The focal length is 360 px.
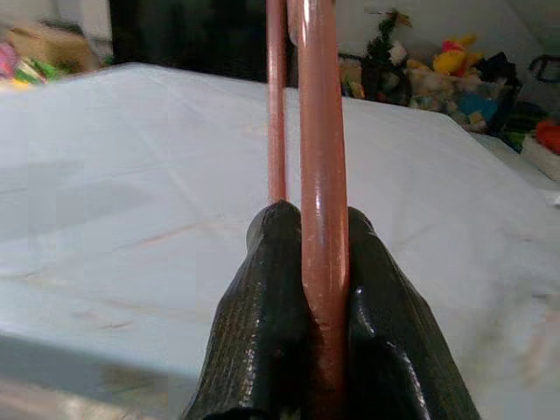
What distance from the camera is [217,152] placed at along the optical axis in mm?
440

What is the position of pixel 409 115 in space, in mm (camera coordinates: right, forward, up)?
(296, 816, 207)

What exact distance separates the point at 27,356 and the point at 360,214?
18.9cm

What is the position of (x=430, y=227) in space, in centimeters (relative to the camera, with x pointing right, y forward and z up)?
(15.1, 36.1, -2.1)

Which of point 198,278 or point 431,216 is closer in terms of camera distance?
point 198,278

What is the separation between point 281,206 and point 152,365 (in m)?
0.145

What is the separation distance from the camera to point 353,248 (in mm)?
70

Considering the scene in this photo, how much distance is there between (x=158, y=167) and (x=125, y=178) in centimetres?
4.2

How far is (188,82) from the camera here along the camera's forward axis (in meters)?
0.774

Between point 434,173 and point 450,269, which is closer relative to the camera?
point 450,269

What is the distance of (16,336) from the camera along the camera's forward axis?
18.4 cm

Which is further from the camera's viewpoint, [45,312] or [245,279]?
[45,312]

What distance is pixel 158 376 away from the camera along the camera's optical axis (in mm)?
179

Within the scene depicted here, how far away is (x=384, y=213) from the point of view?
372mm

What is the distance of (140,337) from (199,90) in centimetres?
61.3

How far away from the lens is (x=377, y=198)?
1.310ft

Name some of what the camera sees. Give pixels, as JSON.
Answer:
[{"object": "hanger", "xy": [322, 132]}]

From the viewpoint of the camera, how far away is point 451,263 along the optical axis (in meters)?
0.308
